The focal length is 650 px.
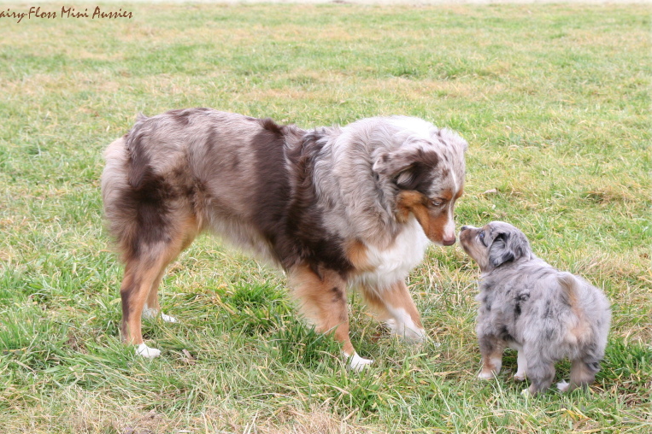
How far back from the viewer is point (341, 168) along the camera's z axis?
4.17 m

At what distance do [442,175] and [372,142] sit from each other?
53 cm

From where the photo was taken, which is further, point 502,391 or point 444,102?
point 444,102

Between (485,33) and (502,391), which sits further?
(485,33)

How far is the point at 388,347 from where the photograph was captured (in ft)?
14.4

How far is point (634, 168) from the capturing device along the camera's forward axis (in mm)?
7097

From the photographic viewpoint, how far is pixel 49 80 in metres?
11.7

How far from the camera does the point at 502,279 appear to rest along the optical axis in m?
3.99

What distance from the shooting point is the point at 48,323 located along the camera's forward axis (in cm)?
451

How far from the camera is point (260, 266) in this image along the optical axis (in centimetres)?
551

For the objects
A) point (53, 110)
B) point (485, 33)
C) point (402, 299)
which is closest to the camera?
point (402, 299)

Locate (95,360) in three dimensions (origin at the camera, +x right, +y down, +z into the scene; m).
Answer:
(-1.49, 0.93, 4.16)

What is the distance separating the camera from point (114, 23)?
57.6 ft

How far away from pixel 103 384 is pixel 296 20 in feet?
51.7

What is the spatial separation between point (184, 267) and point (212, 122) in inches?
61.0

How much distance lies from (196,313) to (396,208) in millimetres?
1749

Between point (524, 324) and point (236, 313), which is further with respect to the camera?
point (236, 313)

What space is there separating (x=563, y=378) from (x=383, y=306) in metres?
1.27

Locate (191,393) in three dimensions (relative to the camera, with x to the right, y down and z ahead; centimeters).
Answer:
(-79, 104, 381)

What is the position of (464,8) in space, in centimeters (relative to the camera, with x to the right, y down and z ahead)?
(422, -634, 1979)

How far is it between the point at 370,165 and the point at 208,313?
1.69m

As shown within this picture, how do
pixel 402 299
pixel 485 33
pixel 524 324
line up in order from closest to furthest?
pixel 524 324
pixel 402 299
pixel 485 33

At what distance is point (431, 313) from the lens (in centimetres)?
481
